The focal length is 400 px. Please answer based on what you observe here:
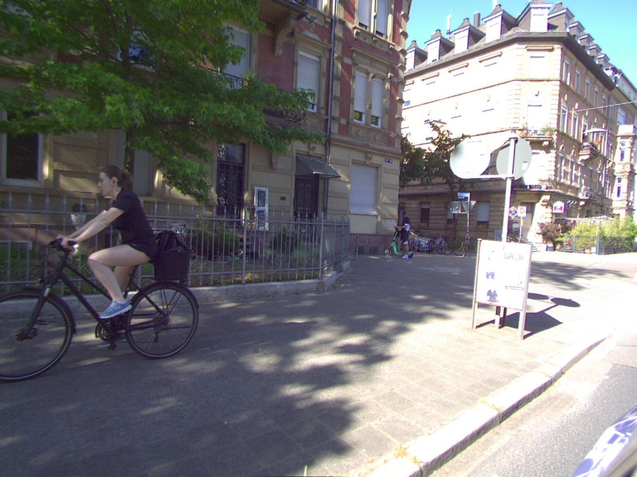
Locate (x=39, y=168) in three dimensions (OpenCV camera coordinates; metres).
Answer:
(-6.83, -1.65, 9.37)

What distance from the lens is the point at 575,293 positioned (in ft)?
31.3

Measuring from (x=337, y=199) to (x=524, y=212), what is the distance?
1719 centimetres

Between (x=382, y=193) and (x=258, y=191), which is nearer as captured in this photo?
(x=258, y=191)

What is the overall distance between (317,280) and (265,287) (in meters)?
1.09

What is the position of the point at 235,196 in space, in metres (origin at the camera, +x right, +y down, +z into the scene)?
(-2.74, -1.30, 12.83)

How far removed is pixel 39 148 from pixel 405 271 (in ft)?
32.4

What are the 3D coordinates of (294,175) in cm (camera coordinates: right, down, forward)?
(-86, -219, 1408)

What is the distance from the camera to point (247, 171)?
12.9 metres

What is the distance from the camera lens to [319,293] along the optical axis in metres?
7.09

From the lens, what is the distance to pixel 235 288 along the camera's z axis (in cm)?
619

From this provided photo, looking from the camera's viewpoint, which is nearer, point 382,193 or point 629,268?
point 382,193

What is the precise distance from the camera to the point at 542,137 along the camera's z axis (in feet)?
98.3

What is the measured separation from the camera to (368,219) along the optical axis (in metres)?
16.4

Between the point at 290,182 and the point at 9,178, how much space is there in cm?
802

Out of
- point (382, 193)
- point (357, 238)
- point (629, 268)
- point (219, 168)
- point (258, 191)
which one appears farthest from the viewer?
point (629, 268)

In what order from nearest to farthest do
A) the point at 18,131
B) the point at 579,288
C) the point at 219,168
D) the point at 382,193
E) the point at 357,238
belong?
the point at 18,131
the point at 579,288
the point at 219,168
the point at 357,238
the point at 382,193

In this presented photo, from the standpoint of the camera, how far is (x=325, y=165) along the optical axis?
46.8ft

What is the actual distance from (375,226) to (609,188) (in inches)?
1464

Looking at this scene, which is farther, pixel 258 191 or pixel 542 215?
pixel 542 215

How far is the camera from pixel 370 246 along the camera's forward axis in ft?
53.6

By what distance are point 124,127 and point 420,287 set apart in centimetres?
638

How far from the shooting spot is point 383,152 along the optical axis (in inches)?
652
